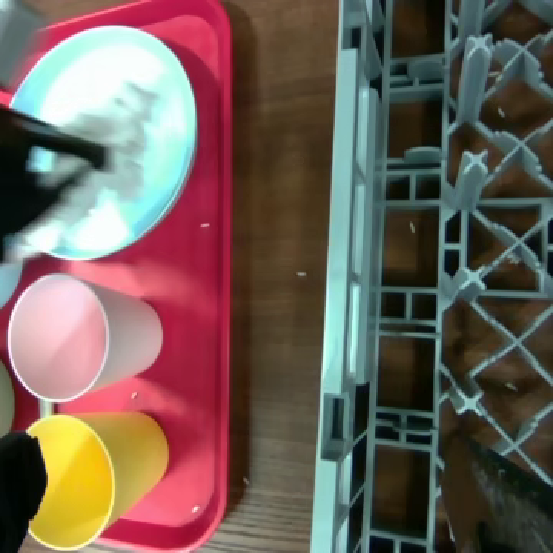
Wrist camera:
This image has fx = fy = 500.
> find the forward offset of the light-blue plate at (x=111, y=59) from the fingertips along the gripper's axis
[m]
Estimated 0.365 m.
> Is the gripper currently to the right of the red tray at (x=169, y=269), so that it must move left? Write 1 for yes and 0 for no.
1
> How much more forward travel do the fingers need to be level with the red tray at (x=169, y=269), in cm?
26.6 cm or so.
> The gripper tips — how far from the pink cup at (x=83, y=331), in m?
Roughly 0.274 m.
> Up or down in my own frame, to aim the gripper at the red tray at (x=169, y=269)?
In the gripper frame, pointing straight at the red tray at (x=169, y=269) requires the gripper to move down.
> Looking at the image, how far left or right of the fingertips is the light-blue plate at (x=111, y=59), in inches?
For the light-blue plate at (x=111, y=59): 4.1 in to the left.
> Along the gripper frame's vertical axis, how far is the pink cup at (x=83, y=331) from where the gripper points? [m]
The gripper's vertical error to the pink cup at (x=83, y=331), expressed in its own frame, is 0.108 m down.
